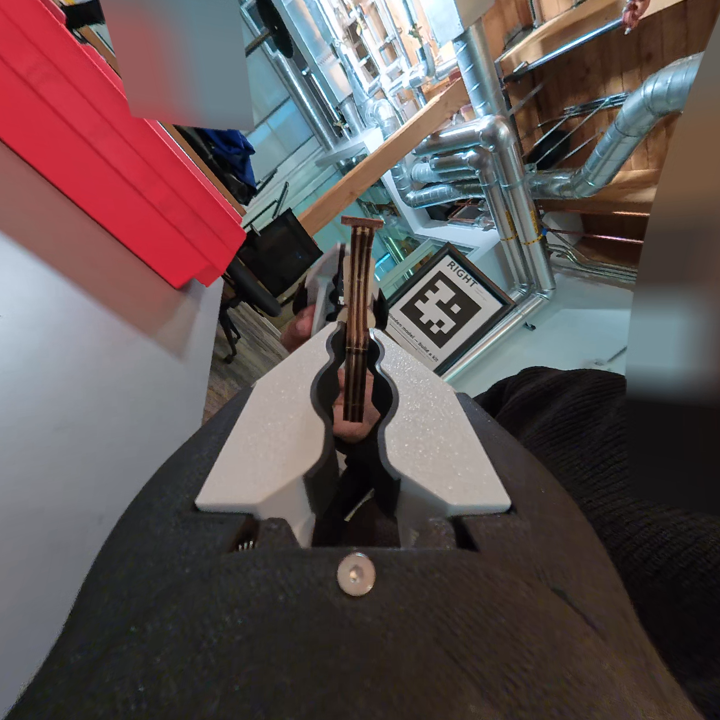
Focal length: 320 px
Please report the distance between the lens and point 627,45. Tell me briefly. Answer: Point 627,45 sits about 82.3 inches away.
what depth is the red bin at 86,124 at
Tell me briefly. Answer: Looks like 10.7 inches.
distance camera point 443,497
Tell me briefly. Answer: 2.6 inches, roughly.
